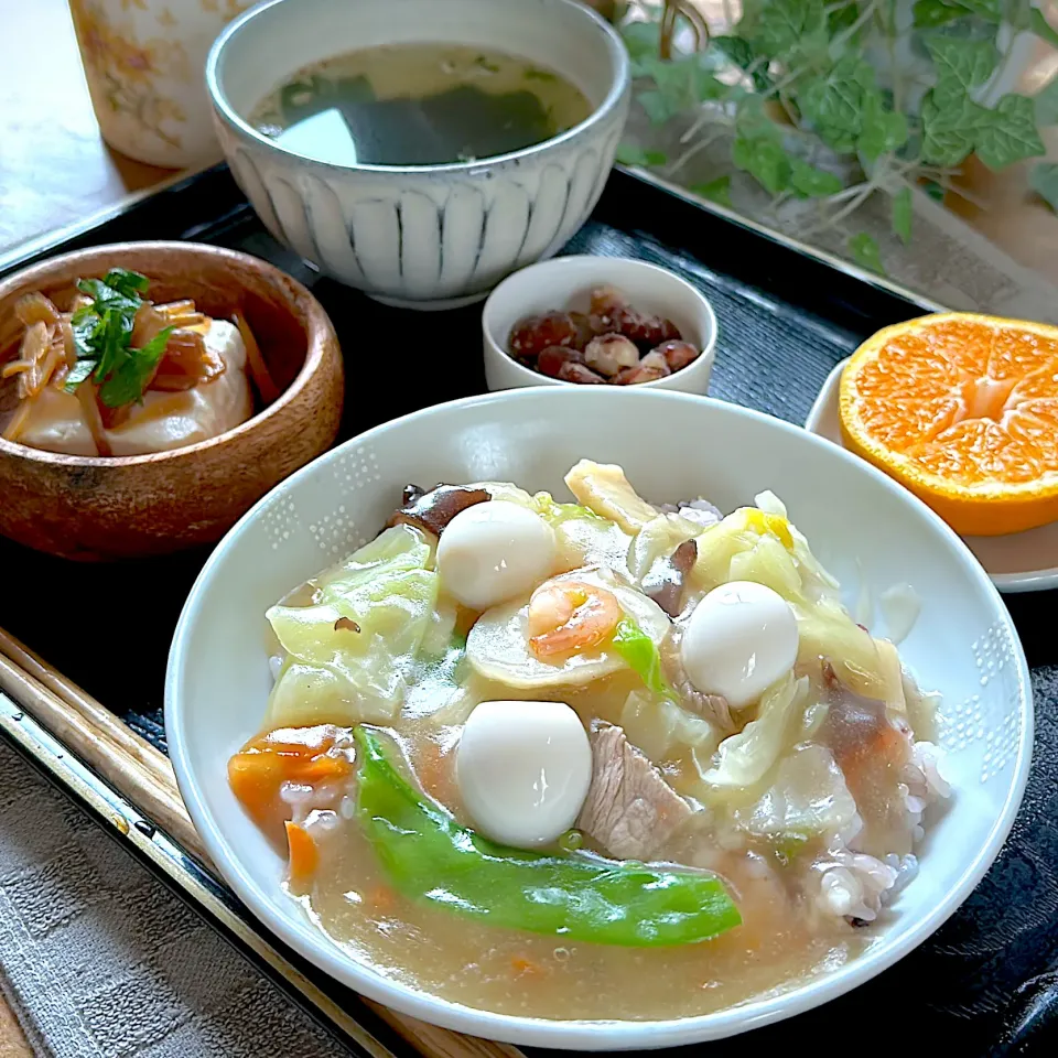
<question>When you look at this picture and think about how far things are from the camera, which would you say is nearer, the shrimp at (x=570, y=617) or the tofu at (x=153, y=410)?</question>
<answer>shrimp</answer>
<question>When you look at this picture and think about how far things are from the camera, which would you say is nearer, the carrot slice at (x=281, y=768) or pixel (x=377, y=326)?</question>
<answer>carrot slice at (x=281, y=768)</answer>
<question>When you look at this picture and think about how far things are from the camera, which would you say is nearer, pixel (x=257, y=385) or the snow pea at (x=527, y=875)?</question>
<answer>snow pea at (x=527, y=875)</answer>
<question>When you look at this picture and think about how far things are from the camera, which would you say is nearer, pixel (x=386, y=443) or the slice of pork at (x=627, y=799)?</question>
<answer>slice of pork at (x=627, y=799)</answer>
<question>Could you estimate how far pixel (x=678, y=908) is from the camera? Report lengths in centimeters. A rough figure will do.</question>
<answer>38</answer>
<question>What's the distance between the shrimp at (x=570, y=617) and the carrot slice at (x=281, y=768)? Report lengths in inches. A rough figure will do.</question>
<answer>3</answer>
